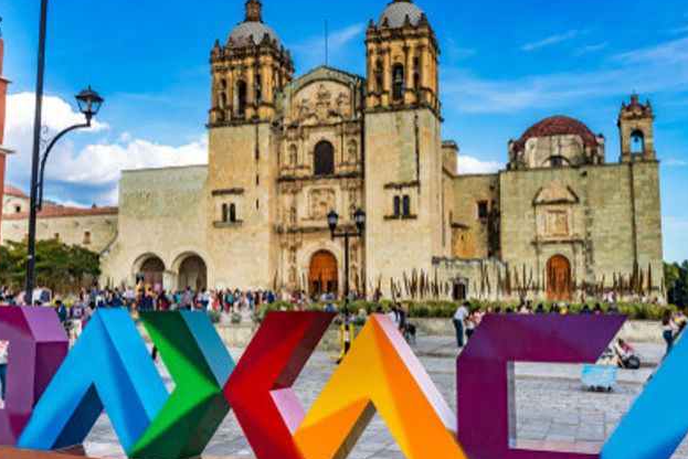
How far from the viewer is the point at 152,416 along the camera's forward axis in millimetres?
5619

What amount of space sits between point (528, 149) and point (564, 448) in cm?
3479

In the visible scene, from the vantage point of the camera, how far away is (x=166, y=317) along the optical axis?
5684 mm

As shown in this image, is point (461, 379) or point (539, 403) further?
point (539, 403)

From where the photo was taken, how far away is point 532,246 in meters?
34.3

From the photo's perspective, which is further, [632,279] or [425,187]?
[425,187]

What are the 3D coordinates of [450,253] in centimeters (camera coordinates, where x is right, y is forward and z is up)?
(534, 3554, -119)

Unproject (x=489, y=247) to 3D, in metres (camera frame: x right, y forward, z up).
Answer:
(7.51, 36.37, -0.94)

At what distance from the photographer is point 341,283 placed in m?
34.9

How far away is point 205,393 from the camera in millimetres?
5508

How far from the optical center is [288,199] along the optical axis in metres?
36.2

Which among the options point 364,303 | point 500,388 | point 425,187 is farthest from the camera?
point 425,187

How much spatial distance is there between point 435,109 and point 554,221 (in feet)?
25.9

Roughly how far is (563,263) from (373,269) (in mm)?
9199

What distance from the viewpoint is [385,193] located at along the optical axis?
1319 inches

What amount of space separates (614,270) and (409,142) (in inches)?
441

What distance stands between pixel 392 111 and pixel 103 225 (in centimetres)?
1823

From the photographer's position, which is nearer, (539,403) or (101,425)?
(101,425)

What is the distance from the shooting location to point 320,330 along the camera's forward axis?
5.46 metres

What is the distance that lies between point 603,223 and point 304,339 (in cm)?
3064

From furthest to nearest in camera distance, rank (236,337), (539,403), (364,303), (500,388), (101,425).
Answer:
1. (364,303)
2. (236,337)
3. (539,403)
4. (101,425)
5. (500,388)

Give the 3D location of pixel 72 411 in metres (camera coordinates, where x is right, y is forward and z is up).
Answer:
(-2.23, 5.77, -1.49)

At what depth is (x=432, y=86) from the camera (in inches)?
1360
